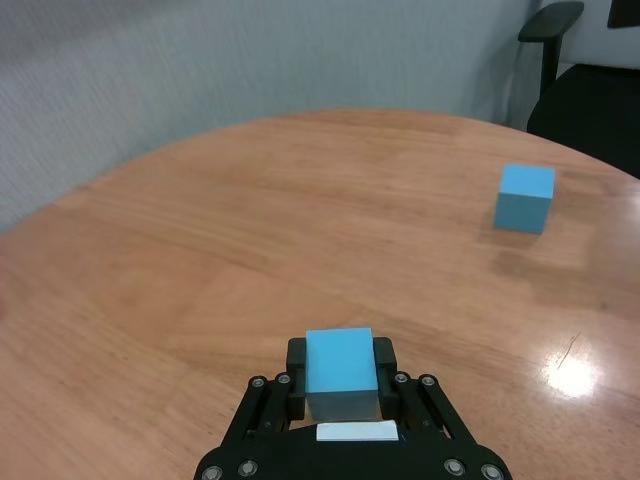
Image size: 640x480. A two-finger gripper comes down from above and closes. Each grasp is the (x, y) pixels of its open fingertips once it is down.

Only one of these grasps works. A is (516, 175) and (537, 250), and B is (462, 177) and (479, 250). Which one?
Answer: A

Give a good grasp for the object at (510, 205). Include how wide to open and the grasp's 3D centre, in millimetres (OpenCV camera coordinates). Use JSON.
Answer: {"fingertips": [[479, 203], [565, 214]], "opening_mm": 52, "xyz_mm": [136, -24, 258]}

